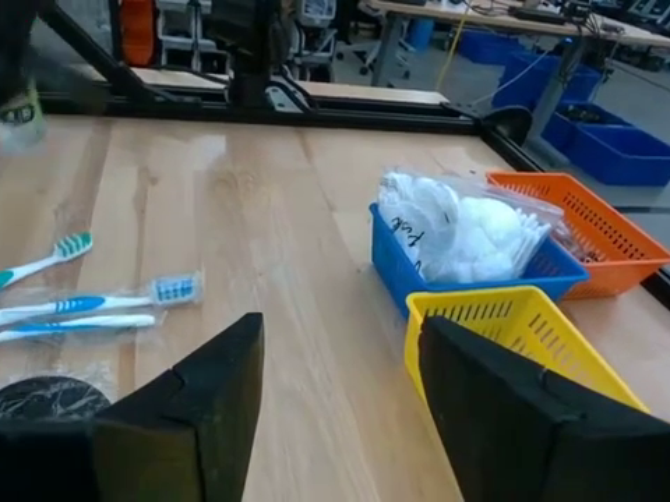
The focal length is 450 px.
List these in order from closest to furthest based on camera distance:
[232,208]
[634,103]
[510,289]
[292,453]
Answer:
[292,453]
[510,289]
[232,208]
[634,103]

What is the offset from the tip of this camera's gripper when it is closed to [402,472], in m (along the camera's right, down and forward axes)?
(0.039, 0.114, 0.165)

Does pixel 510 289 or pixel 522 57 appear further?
pixel 522 57

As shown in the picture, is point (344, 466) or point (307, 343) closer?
point (344, 466)

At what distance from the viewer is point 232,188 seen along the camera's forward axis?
1.561 feet

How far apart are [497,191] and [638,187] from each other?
3.063m

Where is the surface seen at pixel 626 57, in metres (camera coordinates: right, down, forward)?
(3.209, -2.142, 5.285)

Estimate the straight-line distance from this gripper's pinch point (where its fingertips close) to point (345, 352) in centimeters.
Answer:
23.4

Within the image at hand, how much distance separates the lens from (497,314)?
13.75 inches

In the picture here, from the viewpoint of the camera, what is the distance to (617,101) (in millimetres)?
4295

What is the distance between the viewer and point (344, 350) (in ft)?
1.109

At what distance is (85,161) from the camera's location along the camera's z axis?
1.518 ft

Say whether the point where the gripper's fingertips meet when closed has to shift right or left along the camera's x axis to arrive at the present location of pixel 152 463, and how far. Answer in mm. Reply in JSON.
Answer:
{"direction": "left", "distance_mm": 19}

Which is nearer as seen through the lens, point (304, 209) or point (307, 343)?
point (307, 343)

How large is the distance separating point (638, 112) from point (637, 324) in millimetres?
4545

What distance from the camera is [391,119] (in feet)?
2.207

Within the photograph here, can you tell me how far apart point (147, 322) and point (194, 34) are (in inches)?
80.87

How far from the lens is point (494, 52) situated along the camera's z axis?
12.810ft

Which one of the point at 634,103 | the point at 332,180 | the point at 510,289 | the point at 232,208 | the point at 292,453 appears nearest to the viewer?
the point at 292,453

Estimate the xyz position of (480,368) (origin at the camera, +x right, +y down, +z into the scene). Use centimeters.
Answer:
(2.4, 2.0, 7.8)

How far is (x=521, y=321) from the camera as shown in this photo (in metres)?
0.355

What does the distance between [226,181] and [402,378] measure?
0.930ft

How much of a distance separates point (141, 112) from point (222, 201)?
20.9cm

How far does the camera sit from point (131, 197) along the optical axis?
16.90 inches

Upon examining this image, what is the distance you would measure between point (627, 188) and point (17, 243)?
10.606 ft

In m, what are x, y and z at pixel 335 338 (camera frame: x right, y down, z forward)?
(0.000, 0.066, 0.346)

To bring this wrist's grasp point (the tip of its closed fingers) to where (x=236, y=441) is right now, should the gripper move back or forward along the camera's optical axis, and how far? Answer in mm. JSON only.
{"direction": "back", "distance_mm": 33}
